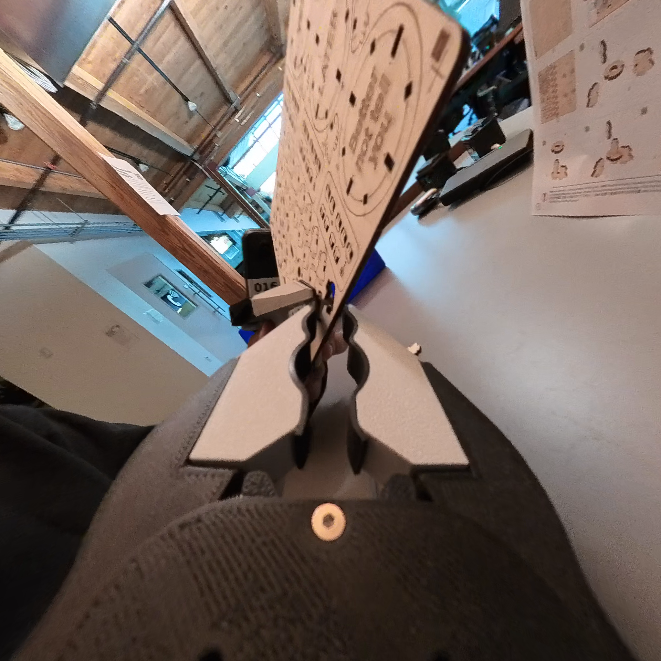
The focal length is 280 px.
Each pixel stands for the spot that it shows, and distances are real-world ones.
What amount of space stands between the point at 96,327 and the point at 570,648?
4.796 meters

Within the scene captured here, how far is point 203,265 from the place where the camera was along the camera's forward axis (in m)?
1.865

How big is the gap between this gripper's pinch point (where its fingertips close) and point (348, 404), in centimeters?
15.3

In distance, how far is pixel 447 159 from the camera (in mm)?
574

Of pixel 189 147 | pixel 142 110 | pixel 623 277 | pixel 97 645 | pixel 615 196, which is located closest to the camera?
pixel 97 645

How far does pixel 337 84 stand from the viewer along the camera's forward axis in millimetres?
116

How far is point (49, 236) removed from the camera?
340.4 cm

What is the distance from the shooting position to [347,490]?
0.201 meters

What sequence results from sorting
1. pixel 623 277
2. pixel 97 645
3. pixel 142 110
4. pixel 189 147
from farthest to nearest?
pixel 189 147
pixel 142 110
pixel 623 277
pixel 97 645

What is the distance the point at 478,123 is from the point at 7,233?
4.400 m

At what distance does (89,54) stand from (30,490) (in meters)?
4.344

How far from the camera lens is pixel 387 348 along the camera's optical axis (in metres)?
0.100

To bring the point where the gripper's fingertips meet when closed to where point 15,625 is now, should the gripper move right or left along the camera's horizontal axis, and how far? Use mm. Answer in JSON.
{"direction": "left", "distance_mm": 230}

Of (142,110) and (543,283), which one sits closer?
(543,283)

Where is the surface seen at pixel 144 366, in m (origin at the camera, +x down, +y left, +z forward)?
(0.501, 2.617, 3.900)

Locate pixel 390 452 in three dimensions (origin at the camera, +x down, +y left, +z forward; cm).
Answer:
(2.9, -1.4, 6.6)

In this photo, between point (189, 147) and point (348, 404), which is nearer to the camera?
point (348, 404)

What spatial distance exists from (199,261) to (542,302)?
1996 mm

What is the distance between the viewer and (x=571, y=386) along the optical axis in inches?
5.66

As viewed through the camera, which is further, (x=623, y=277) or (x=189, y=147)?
(x=189, y=147)

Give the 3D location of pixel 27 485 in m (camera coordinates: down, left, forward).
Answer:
(0.154, 0.300, 0.275)

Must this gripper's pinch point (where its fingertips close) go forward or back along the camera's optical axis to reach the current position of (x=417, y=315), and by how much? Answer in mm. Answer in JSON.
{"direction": "forward", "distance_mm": 150}

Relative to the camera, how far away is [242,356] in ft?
0.313

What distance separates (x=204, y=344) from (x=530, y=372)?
498.2 centimetres

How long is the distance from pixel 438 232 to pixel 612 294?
11.84 inches

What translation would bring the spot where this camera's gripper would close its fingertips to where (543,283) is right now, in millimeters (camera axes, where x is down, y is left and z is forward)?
(-21, -158, 54)

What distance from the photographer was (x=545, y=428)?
0.456ft
